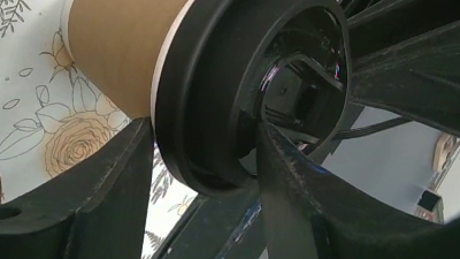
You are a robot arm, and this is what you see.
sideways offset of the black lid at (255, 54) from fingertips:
1.5 cm to the right
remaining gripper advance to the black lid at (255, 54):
0.6 cm
